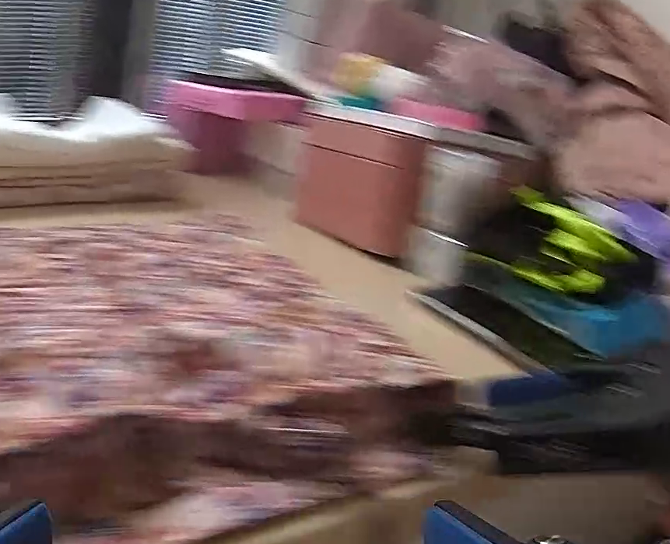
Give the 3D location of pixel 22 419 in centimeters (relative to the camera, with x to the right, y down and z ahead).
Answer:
(-12.3, 5.6, 20.0)

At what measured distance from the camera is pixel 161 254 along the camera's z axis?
0.493 meters

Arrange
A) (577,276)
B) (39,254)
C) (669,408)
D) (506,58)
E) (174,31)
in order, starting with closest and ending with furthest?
1. (669,408)
2. (39,254)
3. (577,276)
4. (506,58)
5. (174,31)

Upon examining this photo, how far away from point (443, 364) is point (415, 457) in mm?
136

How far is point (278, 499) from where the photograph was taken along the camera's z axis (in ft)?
0.771

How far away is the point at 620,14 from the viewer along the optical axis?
2.952 ft

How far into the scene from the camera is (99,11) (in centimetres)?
84.6

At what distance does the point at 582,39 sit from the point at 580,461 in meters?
0.957

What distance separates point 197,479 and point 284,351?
0.311 feet

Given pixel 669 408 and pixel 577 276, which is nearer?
pixel 669 408

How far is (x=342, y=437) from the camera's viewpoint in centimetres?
27.2

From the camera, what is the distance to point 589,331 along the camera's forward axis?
48.7 cm

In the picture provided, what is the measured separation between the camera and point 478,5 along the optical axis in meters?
1.209

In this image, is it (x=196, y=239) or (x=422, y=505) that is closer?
(x=422, y=505)

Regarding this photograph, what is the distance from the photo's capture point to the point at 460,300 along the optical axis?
510 mm

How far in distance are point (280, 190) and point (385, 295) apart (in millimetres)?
360

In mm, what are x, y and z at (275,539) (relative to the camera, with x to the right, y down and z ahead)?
(-22, 110, 221)

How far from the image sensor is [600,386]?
0.261m

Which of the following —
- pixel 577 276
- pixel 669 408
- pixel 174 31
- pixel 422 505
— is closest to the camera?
pixel 669 408

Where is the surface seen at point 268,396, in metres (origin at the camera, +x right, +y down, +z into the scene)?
(-0.030, 0.058, 0.265)

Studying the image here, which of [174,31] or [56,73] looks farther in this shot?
[174,31]

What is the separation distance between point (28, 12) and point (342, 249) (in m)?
0.634

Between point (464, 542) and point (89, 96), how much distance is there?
3.188ft
